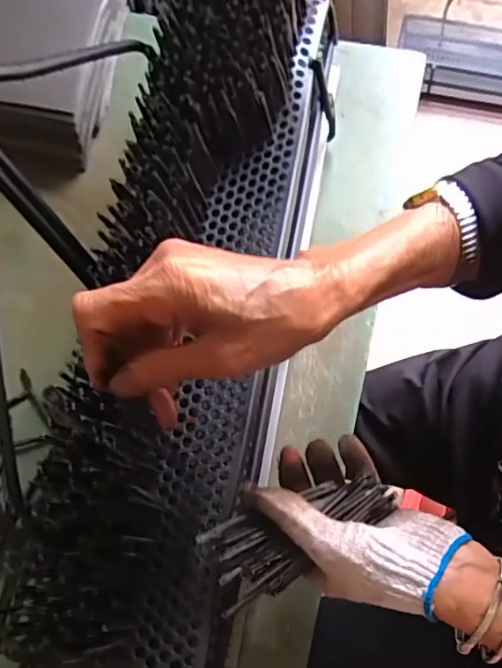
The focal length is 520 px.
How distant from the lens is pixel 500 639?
9.30 inches

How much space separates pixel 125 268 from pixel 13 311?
0.20 m

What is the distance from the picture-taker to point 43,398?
0.55 m

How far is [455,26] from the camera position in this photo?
147.0 centimetres

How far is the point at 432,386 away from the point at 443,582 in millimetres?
285

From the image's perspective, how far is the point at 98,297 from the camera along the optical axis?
28.2 cm

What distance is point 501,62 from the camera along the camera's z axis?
138.9 centimetres

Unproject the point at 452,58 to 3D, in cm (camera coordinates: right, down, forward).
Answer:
(51.4, -61.5, 142.6)

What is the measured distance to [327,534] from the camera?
28.6cm

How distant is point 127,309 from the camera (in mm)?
281

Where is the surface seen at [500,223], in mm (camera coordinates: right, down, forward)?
(168, -67, 351)

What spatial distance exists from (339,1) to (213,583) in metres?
1.60

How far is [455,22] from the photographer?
1487mm

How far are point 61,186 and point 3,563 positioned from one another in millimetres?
390

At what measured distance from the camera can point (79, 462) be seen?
1.206 feet

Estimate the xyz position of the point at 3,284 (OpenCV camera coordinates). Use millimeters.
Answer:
(-223, -25, 596)
